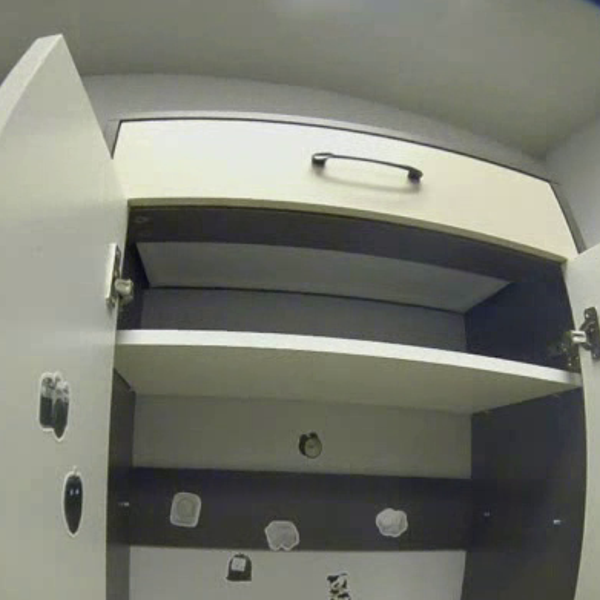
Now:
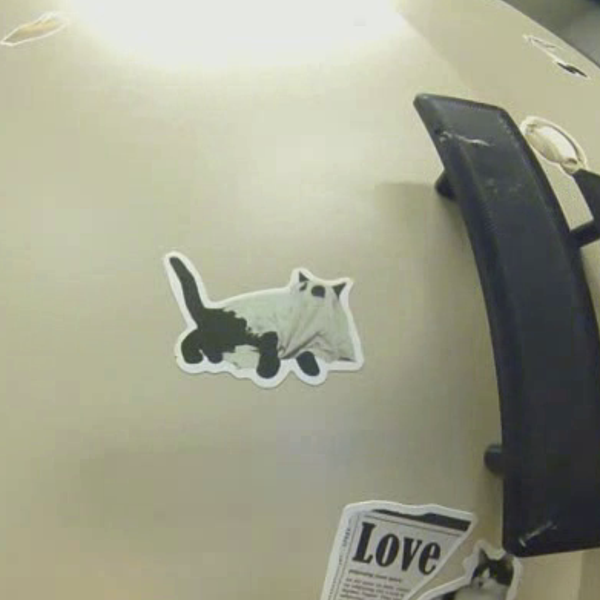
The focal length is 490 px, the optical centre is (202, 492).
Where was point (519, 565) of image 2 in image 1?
out of view
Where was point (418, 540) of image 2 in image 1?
out of view
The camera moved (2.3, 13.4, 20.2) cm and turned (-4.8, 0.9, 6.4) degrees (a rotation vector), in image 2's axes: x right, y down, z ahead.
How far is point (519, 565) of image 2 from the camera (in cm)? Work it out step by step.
Same point in image 1: out of view, so can't triangulate
Estimated depth: about 13.4 cm
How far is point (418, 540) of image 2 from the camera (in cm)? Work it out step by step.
Same point in image 1: out of view, so can't triangulate
Estimated depth: about 13.6 cm
